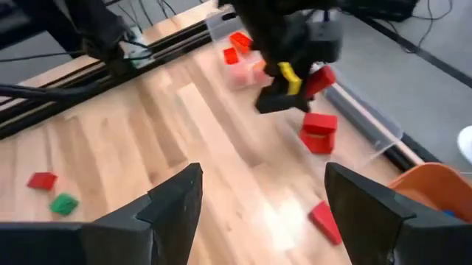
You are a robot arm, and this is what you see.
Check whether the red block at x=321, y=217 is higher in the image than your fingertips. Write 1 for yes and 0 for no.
0
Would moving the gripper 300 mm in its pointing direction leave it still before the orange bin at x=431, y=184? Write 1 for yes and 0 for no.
0
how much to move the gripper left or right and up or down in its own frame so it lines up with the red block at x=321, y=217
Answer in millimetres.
116 mm right / 194 mm down
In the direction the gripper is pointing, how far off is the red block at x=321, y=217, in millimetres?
204 mm
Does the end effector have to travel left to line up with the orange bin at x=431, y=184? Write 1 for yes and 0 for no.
0
